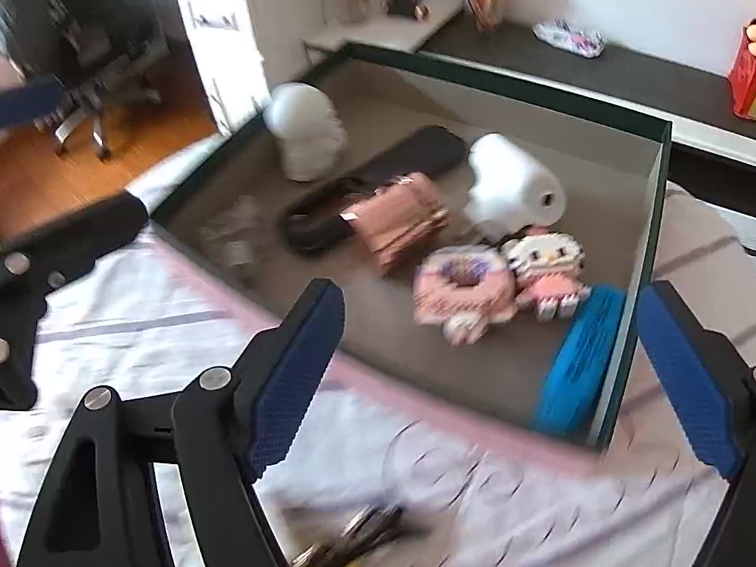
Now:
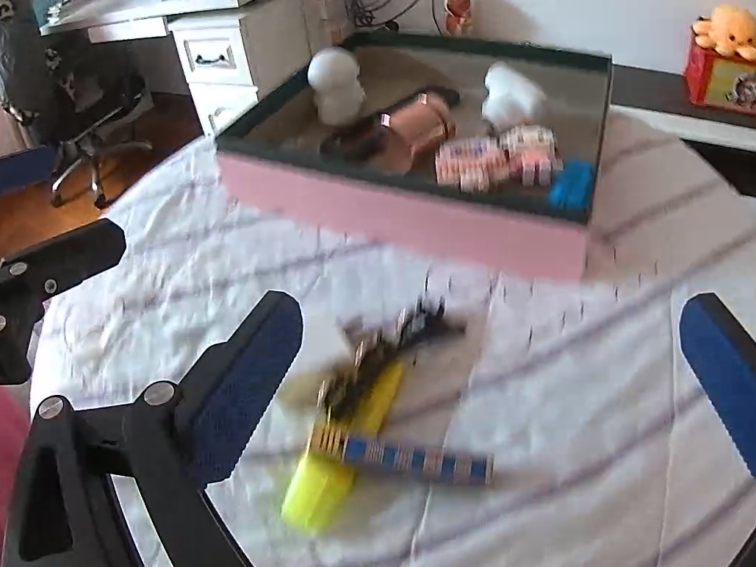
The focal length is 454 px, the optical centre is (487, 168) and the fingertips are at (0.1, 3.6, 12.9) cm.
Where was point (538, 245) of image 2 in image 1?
[532, 451]
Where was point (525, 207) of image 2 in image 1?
[516, 419]
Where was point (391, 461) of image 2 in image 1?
out of view
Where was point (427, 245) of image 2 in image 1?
[395, 406]
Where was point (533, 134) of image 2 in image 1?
[551, 245]
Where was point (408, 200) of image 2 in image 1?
[365, 376]
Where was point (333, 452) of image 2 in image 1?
out of view
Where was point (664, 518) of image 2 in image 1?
out of view
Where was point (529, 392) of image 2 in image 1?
out of view
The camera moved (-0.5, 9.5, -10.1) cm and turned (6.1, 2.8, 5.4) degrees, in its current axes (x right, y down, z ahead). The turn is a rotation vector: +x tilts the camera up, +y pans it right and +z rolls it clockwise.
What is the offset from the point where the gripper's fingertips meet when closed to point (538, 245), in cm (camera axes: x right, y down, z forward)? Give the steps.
Match in image 1: (532, 451)
Lens distortion: too large to triangulate
Depth: about 25.7 cm
Right of the camera = (x - centre x) * depth / focal length = (538 - 487) * 25.7 / 454 = 2.9 cm
Down from the camera = (y - centre y) * depth / focal length = (245 - 168) * 25.7 / 454 = 4.4 cm
From the fingertips = (right, down, depth) - fingertips = (2.9, 4.4, 25.7) - (0.1, 3.6, 12.9) = (2.8, 0.8, 12.8) cm
Between the fingers? no
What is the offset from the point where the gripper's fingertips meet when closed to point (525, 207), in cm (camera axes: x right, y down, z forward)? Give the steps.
Match in image 1: (516, 419)
Lens distortion: too large to triangulate
Depth: about 24.6 cm
Right of the camera = (x - centre x) * depth / focal length = (525 - 487) * 24.6 / 454 = 2.1 cm
Down from the camera = (y - centre y) * depth / focal length = (207 - 168) * 24.6 / 454 = 2.1 cm
From the fingertips = (right, down, depth) - fingertips = (2.1, 2.1, 24.6) - (0.1, 3.6, 12.9) = (2.0, -1.5, 11.7) cm
Between the fingers? no
